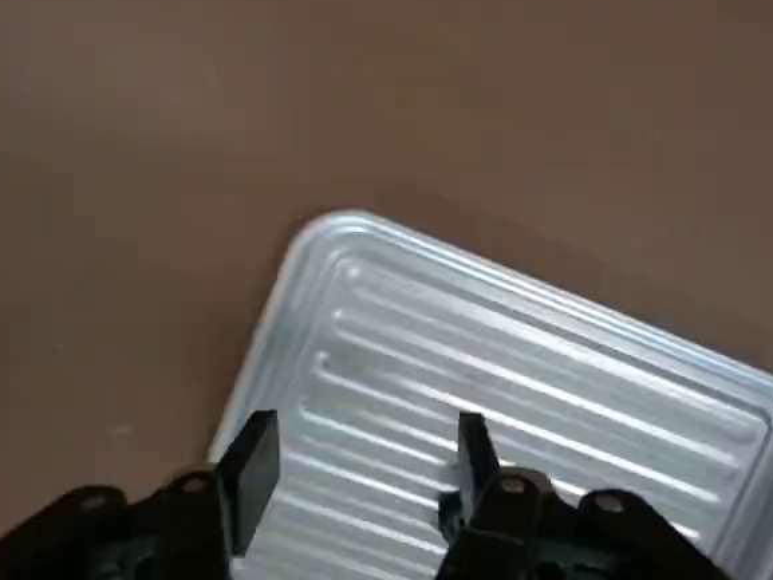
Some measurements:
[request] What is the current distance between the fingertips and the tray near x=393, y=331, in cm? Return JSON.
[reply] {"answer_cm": 7.6}
